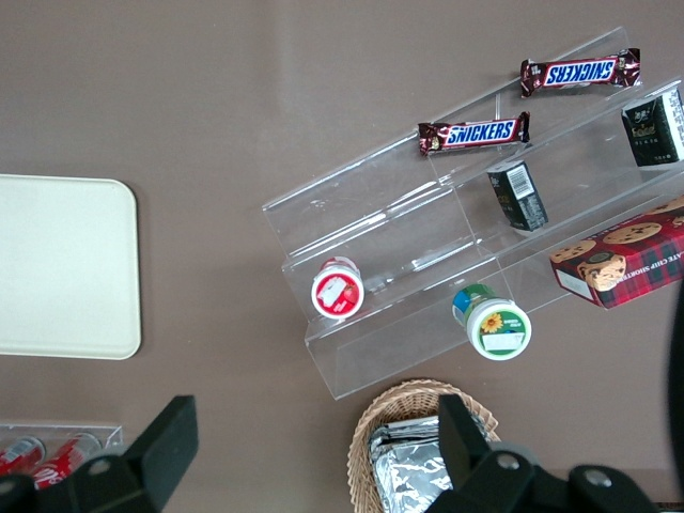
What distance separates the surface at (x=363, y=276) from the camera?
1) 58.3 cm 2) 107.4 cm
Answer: 1) 58.3 cm
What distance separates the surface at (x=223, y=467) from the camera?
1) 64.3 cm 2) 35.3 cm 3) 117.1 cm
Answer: 1) 64.3 cm
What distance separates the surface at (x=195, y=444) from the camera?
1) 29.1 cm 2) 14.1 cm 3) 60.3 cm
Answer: 2) 14.1 cm
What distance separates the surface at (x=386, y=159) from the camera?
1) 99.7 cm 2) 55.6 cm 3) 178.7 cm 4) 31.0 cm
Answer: 2) 55.6 cm
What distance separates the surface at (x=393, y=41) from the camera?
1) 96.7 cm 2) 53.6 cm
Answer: 2) 53.6 cm
